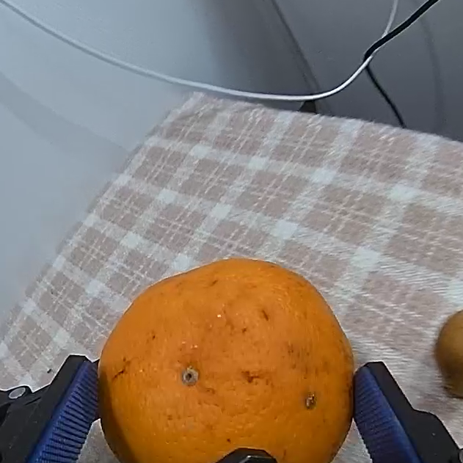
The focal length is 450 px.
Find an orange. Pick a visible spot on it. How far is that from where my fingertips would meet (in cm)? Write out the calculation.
Where the fingertips would meet: at (224, 375), depth ≈ 12.9 cm
Orange: at (224, 373), depth ≈ 9.9 cm
Forward = object depth - fingertip depth = 9.9 - 12.9 = -3.0 cm
Right of the fingertips ≈ 0.0 cm
Down from the fingertips ≈ -0.9 cm
Total distance = sqrt(forward^2 + right^2 + down^2) = sqrt((-3.0)^2 + 0.0^2 + (-0.9)^2) = 3.1 cm
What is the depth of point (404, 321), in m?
0.173
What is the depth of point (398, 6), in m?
0.319
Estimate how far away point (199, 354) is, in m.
0.102
